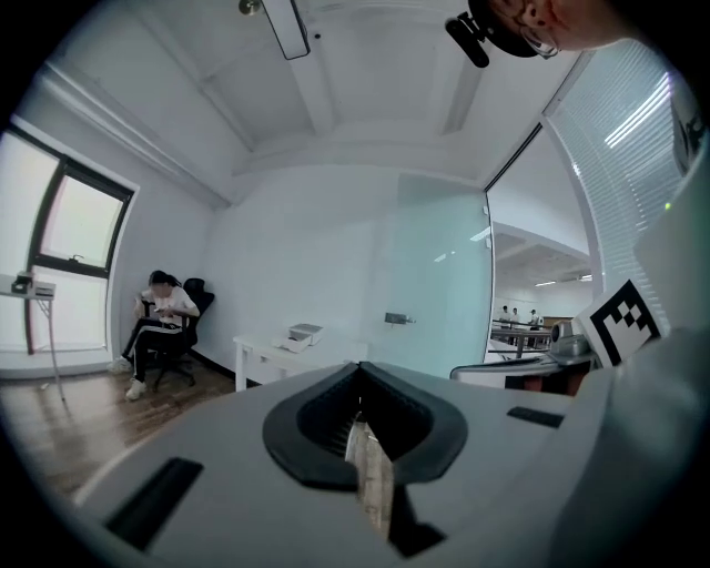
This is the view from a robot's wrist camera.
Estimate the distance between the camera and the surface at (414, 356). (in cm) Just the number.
126
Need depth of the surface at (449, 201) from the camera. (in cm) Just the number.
133
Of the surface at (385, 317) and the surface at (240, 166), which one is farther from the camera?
surface at (240, 166)
